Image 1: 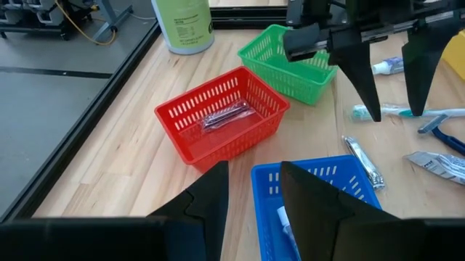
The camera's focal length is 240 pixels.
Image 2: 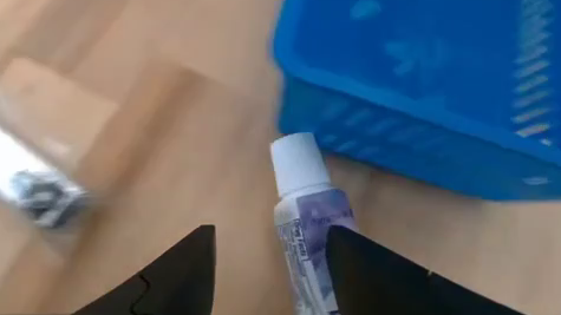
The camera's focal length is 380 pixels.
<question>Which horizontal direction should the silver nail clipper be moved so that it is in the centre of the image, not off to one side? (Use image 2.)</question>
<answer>Right</answer>
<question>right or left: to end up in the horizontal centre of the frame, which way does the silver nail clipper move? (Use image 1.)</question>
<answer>Left</answer>
